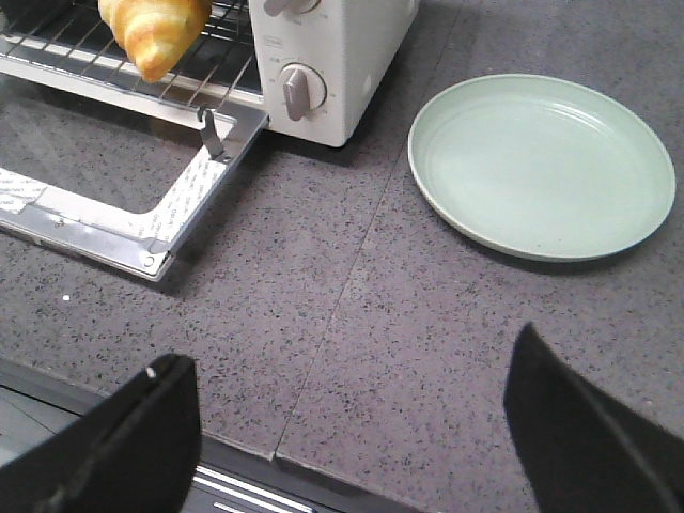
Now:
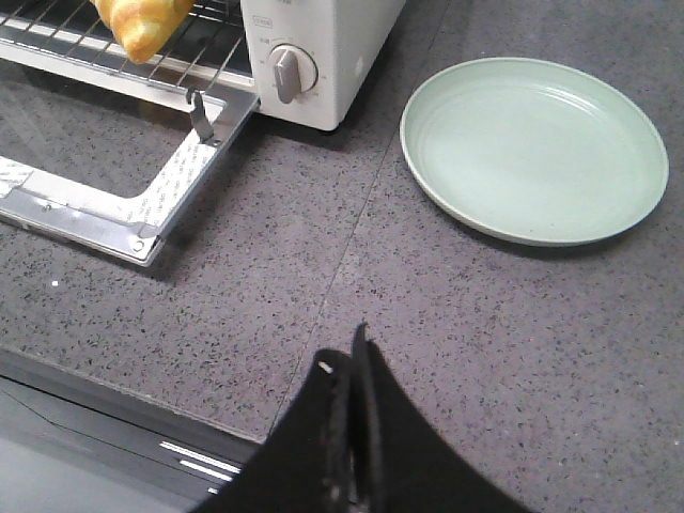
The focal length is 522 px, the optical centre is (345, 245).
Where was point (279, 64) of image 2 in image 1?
[289, 83]
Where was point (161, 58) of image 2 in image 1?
[174, 76]
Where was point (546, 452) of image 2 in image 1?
hidden
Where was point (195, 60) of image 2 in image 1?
[206, 78]
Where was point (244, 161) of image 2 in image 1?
[253, 177]
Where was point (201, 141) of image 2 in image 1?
[211, 158]
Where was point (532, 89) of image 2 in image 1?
[539, 105]
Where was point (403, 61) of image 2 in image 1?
[410, 78]
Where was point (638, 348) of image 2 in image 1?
[647, 365]
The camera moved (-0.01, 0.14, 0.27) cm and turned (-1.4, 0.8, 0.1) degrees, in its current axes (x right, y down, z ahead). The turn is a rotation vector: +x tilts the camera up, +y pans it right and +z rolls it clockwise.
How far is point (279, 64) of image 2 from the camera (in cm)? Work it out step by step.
Same point in image 1: (289, 83)
Lens distortion: small
Without the rotation = (289, 83) rotated by (1.4, -0.8, -0.1) degrees = (281, 69)
Disparity in y = 69 - 64 = 5 px, too small to triangulate
Estimated depth: about 34.5 cm
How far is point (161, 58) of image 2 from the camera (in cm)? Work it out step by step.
Same point in image 1: (174, 76)
Lens distortion: small
Without the rotation = (174, 76) rotated by (1.4, -0.8, -0.1) degrees = (164, 61)
Disparity in x = 164 - 161 = 3 px, too small to triangulate
Estimated depth: about 42.1 cm
